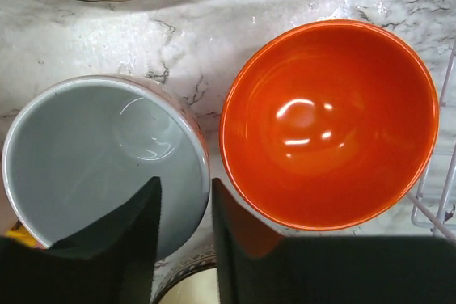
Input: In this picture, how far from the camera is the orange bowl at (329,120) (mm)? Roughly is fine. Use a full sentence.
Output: The camera sees the orange bowl at (329,120) at a depth of 192 millimetres.
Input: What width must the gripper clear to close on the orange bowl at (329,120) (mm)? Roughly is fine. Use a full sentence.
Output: For the orange bowl at (329,120), the width is 110 millimetres.
